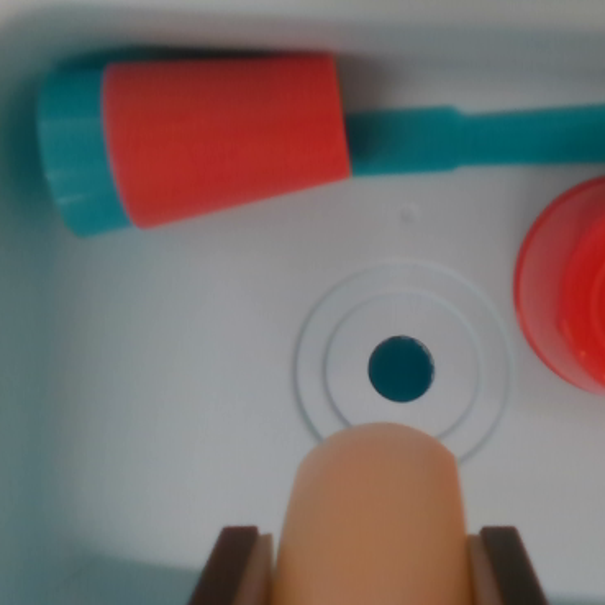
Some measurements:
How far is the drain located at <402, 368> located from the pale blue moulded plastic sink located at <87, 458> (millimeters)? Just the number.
88
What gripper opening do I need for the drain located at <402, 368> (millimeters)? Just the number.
17
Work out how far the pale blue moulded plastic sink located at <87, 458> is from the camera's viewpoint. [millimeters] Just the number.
272
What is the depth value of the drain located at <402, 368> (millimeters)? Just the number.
272
